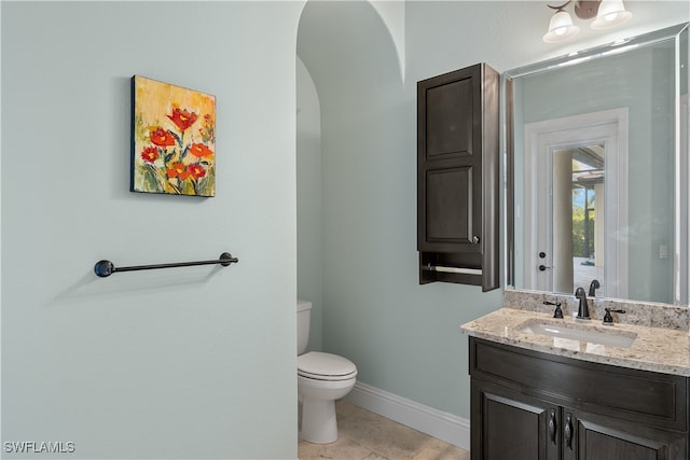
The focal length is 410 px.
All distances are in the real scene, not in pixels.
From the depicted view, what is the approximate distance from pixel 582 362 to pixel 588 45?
1.44 metres

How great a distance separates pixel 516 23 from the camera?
2.10 m

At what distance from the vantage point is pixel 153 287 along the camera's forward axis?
1485 mm

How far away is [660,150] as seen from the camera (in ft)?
5.65

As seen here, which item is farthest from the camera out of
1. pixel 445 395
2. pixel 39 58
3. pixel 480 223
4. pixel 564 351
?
pixel 445 395

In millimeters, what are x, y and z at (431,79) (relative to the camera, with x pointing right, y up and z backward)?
(465, 809, -2174)

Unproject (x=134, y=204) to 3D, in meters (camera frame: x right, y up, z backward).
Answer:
(-0.74, 0.09, -1.43)

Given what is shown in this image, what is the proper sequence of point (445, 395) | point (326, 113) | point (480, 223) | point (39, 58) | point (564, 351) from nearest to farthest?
point (39, 58), point (564, 351), point (480, 223), point (445, 395), point (326, 113)

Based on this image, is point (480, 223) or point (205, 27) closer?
point (205, 27)

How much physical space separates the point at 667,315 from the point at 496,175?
0.96 m

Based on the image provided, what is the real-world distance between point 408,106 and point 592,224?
1.24m

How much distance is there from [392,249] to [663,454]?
1623 mm

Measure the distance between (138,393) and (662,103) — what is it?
238 cm

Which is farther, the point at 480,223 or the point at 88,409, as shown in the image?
the point at 480,223

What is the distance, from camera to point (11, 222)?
1.18m

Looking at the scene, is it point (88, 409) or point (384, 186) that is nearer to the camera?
point (88, 409)

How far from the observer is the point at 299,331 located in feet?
8.70

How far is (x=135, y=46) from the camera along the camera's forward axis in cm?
142

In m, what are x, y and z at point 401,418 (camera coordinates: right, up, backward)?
(0.36, -1.21, -2.60)

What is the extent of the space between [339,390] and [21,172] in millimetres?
1765

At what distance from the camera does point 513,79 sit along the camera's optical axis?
212 centimetres

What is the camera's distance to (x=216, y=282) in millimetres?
1660

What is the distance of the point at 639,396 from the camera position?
1.35m
